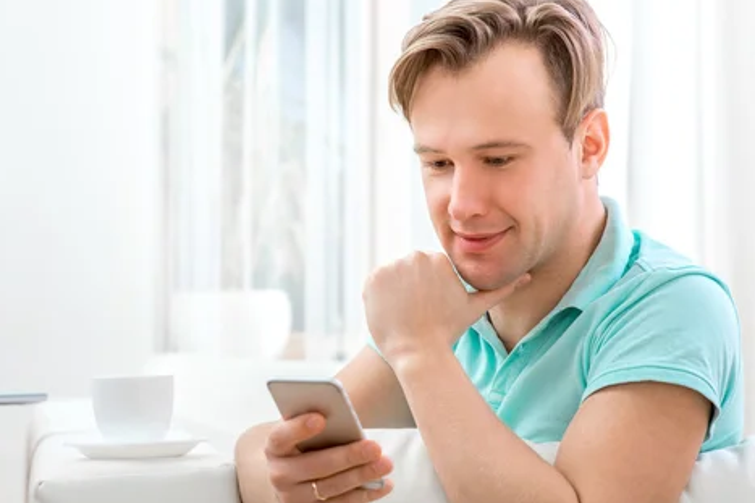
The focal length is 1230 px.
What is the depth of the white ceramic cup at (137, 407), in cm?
125.9
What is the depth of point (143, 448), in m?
1.20
